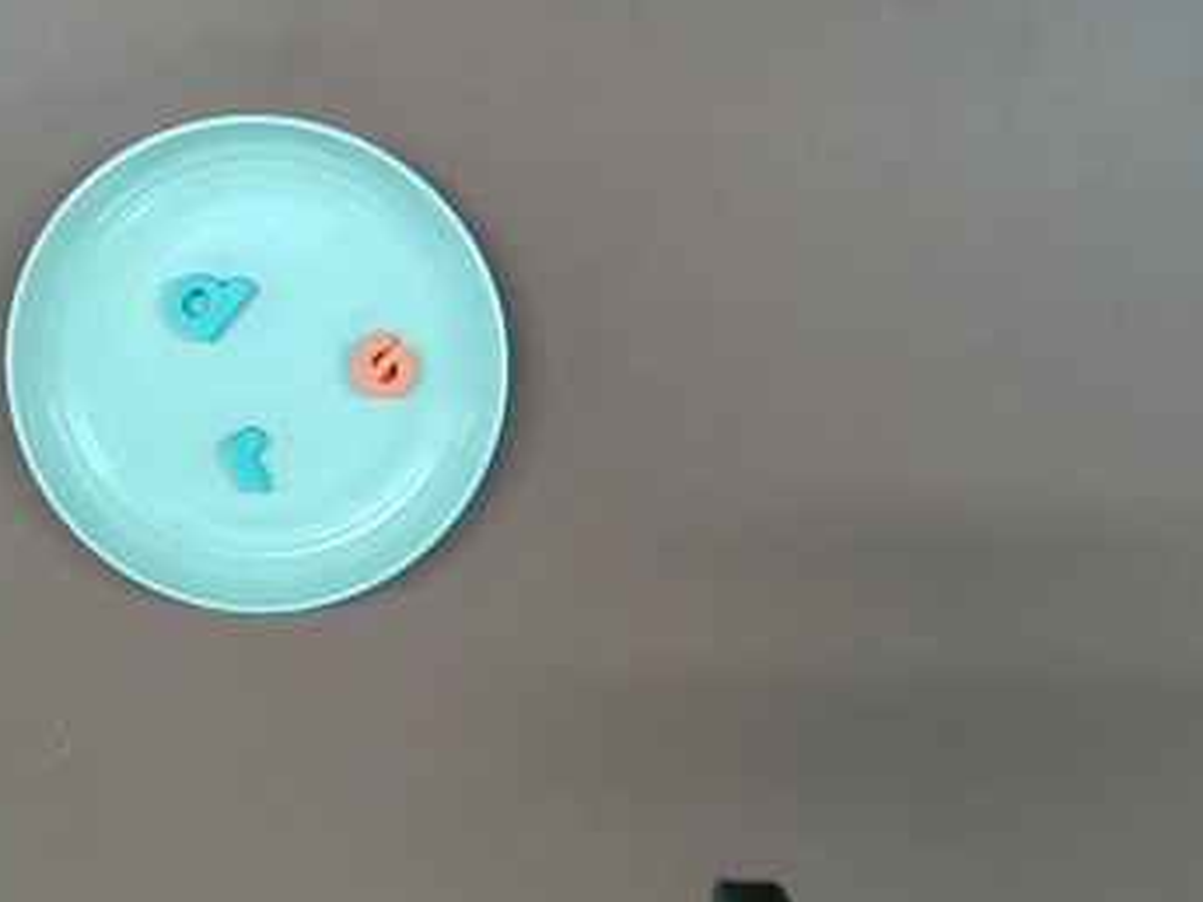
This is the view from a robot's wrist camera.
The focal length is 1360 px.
Operator: Judging by the image, how wide do you think the blue plate @ <208, 438> is?
Robot: 198 mm
Operator: distance camera the blue plate @ <208, 438>
Robot: 559 mm
